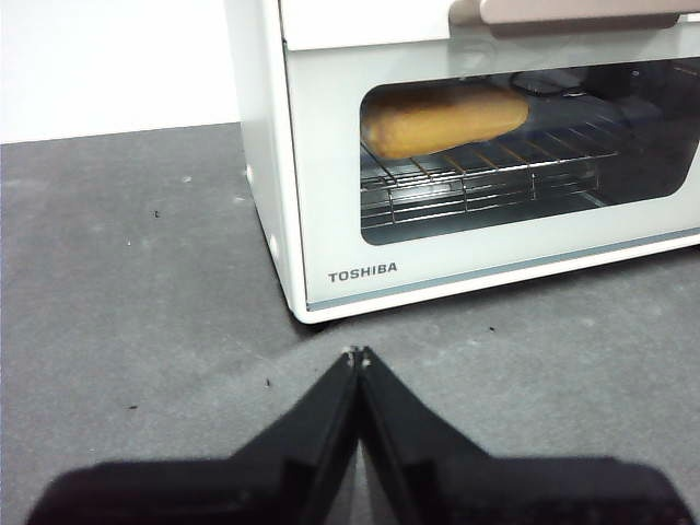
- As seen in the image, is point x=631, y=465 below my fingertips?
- Yes
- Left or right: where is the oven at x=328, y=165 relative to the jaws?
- Left
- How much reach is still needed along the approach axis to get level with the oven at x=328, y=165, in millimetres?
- 146 millimetres
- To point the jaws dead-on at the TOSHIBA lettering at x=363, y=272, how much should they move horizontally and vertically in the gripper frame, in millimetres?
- Right 2 millimetres / down 37 millimetres
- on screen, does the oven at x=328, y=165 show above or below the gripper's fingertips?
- Above
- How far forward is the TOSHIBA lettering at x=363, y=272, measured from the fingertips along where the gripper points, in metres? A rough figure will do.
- 0.17 metres
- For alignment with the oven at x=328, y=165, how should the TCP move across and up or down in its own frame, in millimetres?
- Left 16 millimetres / up 30 millimetres
